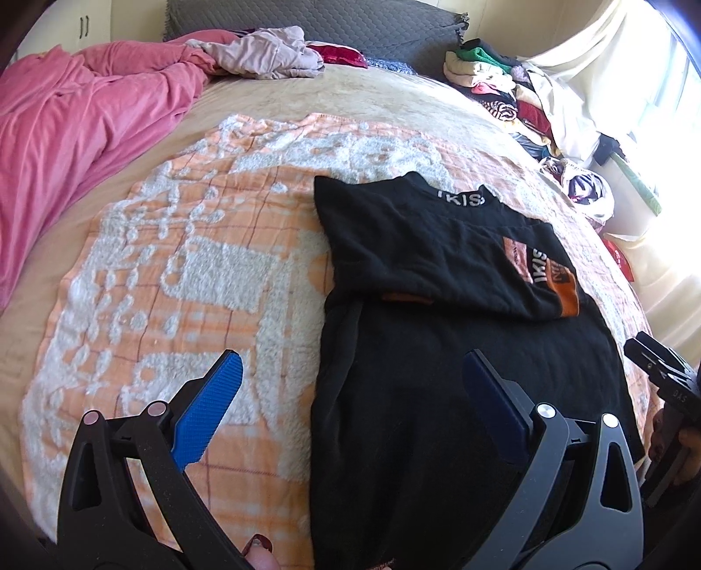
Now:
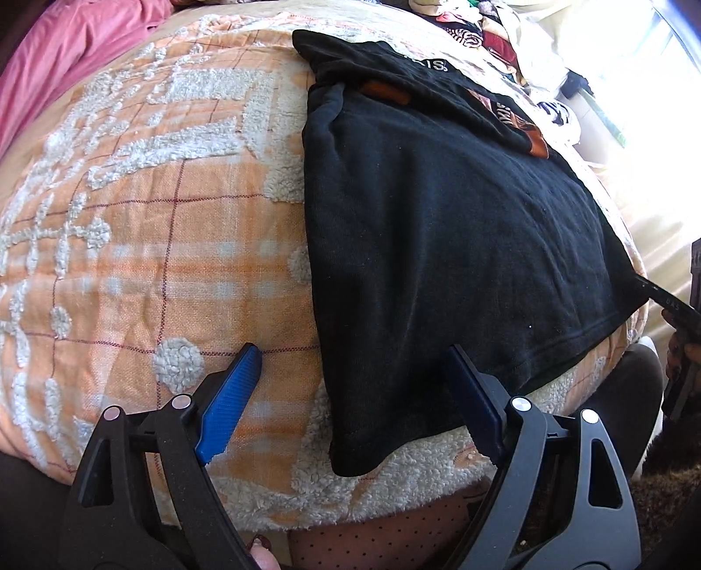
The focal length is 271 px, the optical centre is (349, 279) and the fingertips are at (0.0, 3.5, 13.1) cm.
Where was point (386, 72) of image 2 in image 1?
[411, 272]
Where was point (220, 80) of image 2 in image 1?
[233, 271]
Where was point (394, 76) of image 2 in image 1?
[419, 282]
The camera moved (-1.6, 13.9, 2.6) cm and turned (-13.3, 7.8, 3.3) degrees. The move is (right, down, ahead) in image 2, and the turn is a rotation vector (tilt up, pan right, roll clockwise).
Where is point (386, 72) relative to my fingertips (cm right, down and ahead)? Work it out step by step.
Same point in image 1: (411, 272)
Lens distortion: too large to triangulate
Estimated depth ≈ 19.8 cm
Right of the camera ≈ 3.4 cm
Down from the camera ≈ -19.5 cm
Offset = (right, down, depth) − fingertips = (3.4, -19.5, 19.8) − (0.0, 3.5, 13.1) = (3.4, -23.0, 6.7) cm
Between the fingers? no
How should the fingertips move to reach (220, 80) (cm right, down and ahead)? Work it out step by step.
Same point in image 1: (233, 271)
Lens distortion: too large to triangulate
Estimated depth ≈ 18.5 cm
Right of the camera ≈ -12.5 cm
Down from the camera ≈ -19.2 cm
Offset = (right, down, depth) − fingertips = (-12.5, -19.2, 18.5) − (0.0, 3.5, 13.1) = (-12.5, -22.7, 5.4) cm
Between the fingers? no
